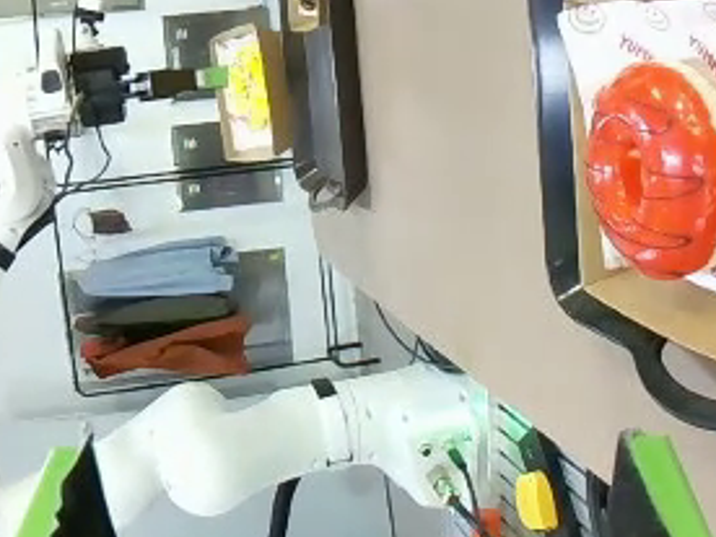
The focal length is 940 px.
Estimate, in the real 3D scene, the distance from point (385, 522) to point (639, 216). I need it in centimeters. Reply in plain English. -> ~495.5 centimeters
What's the extra depth of point (55, 265) beyond point (548, 247) in centimeters? Reply in plain English. -> Just about 379.8 centimeters.
Point (597, 97) is how far from the camera in centimeters? Reply in plain English. -> 39.3 centimeters.
